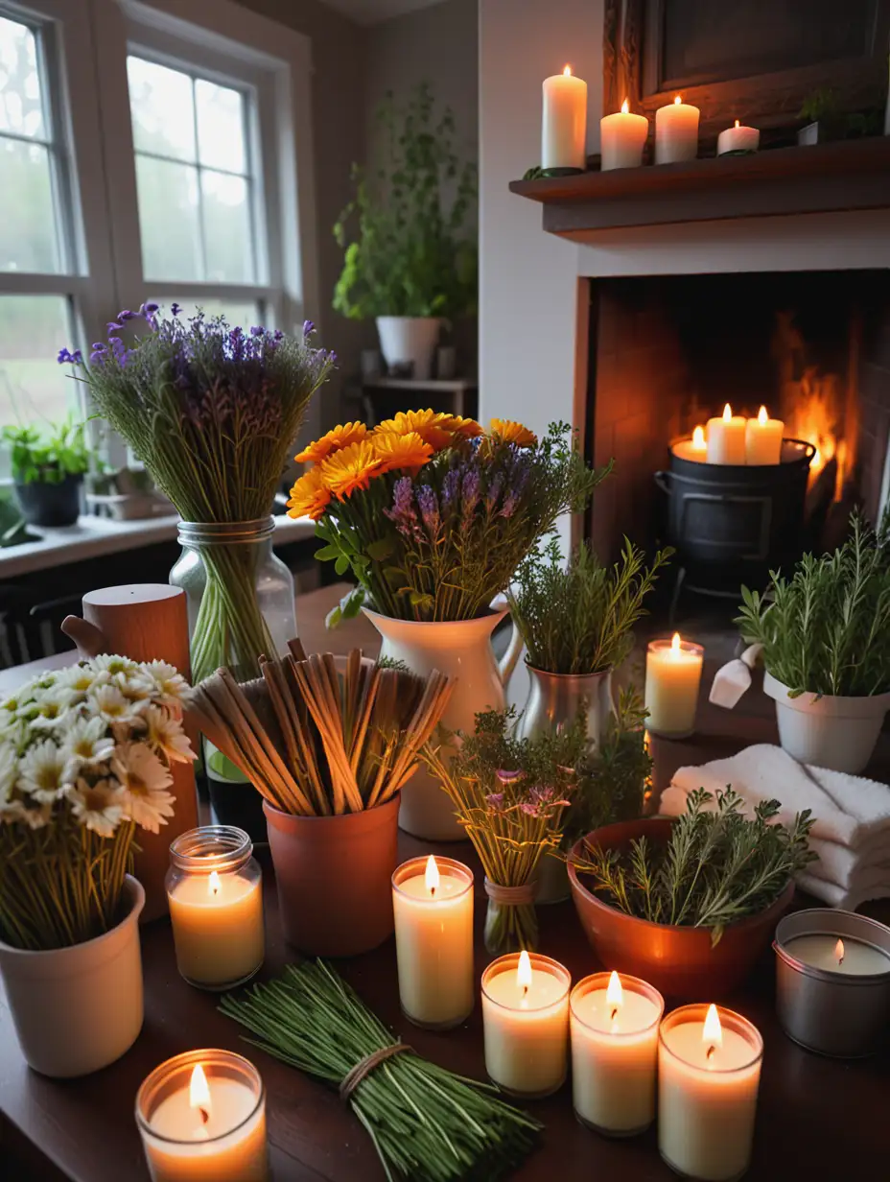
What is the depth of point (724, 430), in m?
2.088
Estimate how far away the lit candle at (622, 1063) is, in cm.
56.8
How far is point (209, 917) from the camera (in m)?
0.708
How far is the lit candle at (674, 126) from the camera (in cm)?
179.0
